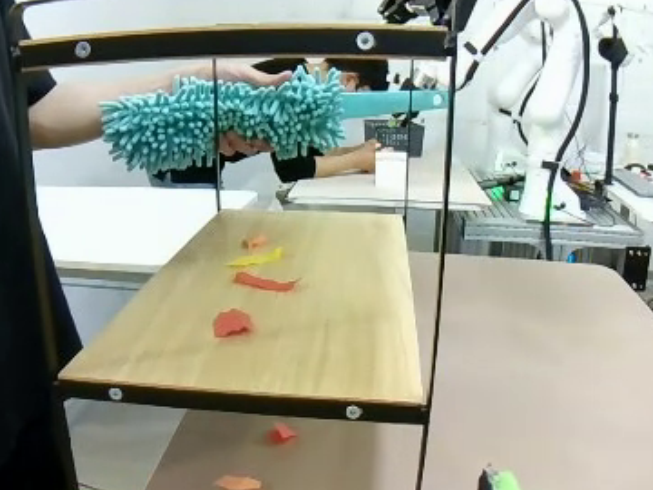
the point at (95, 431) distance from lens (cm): 206
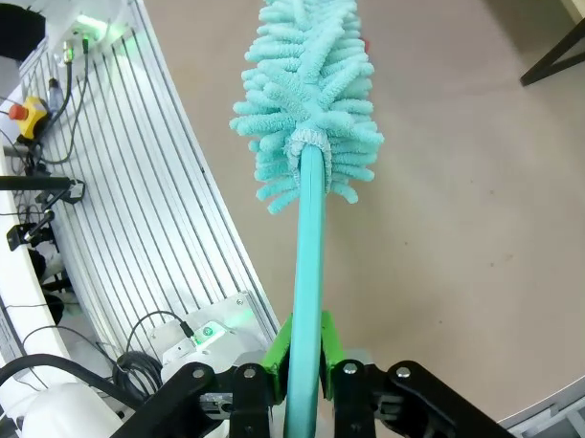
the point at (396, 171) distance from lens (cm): 37
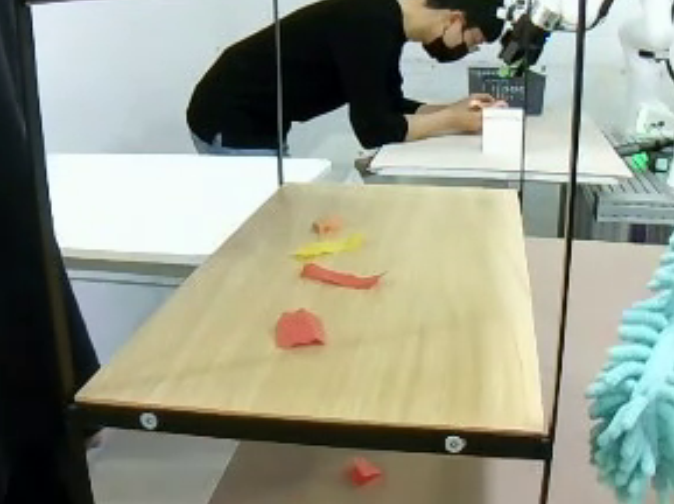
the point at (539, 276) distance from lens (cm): 95
